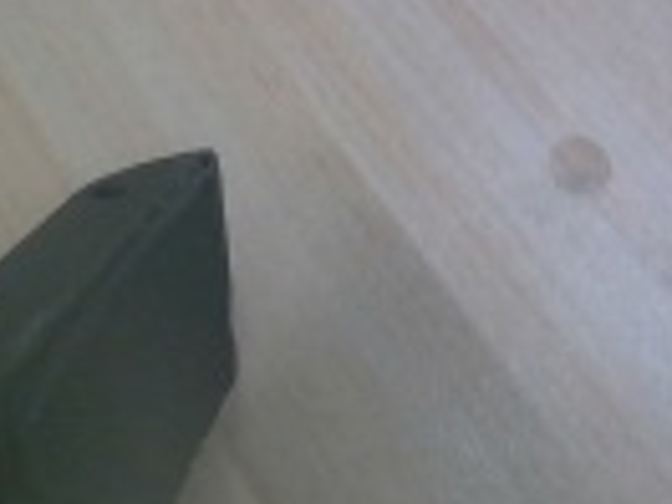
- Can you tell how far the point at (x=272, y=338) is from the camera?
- Around 11.2 cm
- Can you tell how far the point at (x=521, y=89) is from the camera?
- Around 11.6 cm
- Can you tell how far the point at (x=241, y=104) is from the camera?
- Around 12.2 cm
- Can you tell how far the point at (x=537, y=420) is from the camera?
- Around 10.4 cm
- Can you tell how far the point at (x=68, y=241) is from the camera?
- Around 7.9 cm
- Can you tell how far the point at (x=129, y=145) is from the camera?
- Around 12.3 cm
